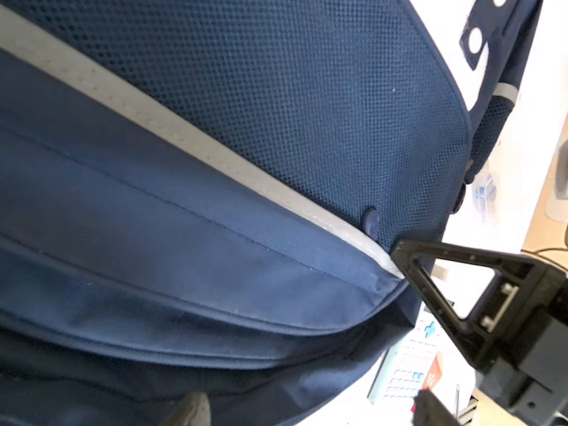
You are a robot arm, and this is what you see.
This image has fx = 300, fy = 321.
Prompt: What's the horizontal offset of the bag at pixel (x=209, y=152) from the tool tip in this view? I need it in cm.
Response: 4.2 centimetres left

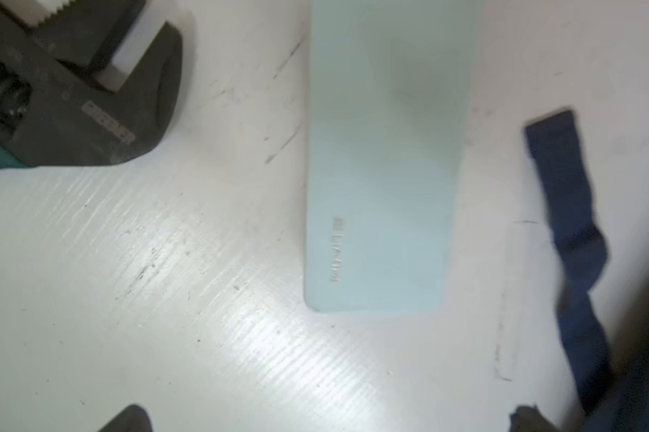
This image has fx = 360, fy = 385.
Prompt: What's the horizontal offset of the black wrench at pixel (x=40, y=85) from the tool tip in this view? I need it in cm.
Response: 11.1 centimetres left

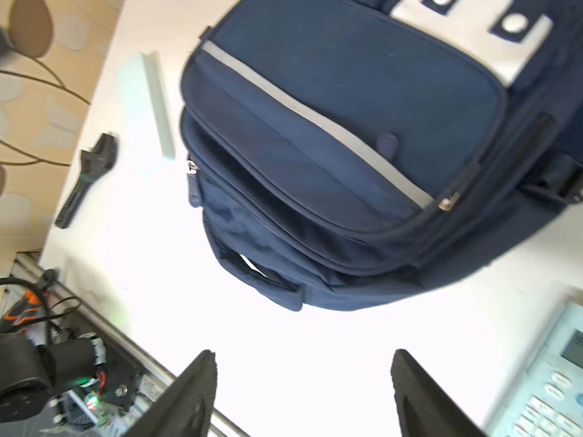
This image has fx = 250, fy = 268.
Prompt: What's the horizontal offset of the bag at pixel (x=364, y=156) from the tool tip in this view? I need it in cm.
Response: 4.9 centimetres right

